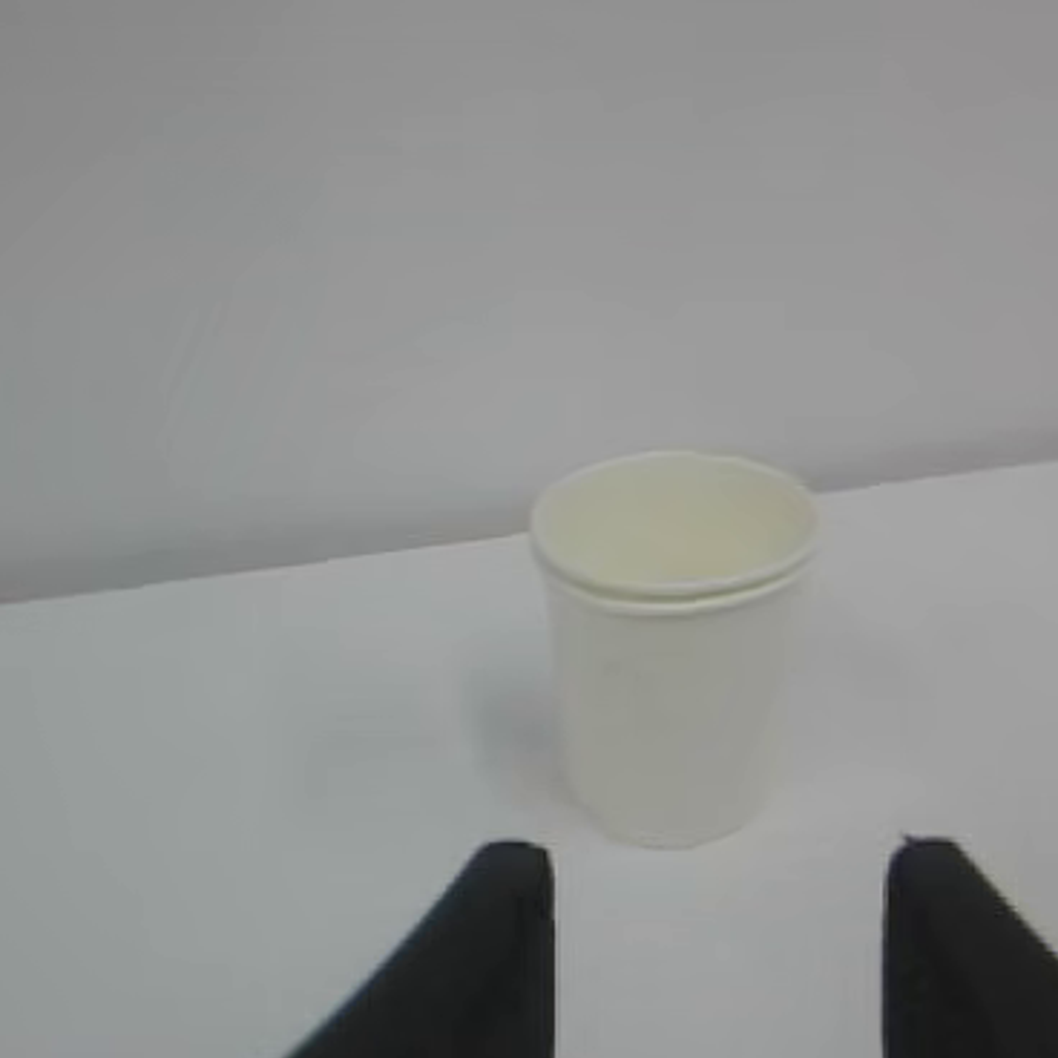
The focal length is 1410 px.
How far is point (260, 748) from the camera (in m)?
0.406
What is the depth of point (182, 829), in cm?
37.4
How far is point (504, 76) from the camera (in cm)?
45.4
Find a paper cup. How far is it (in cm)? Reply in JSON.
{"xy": [671, 648], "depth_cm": 33.3}
